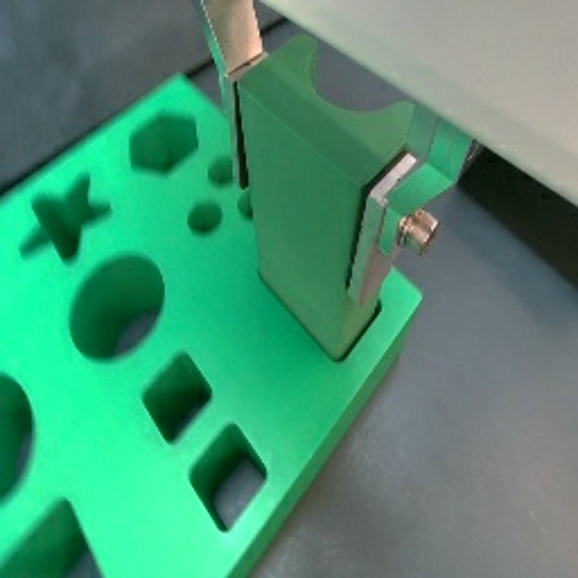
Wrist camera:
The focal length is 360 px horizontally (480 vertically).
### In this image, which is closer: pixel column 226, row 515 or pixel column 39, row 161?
Pixel column 226, row 515.

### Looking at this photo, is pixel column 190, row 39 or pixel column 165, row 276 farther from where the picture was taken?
Pixel column 190, row 39.

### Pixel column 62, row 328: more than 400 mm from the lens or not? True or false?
False.

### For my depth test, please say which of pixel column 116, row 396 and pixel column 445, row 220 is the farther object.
Pixel column 445, row 220.

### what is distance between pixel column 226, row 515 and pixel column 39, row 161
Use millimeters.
294 mm.

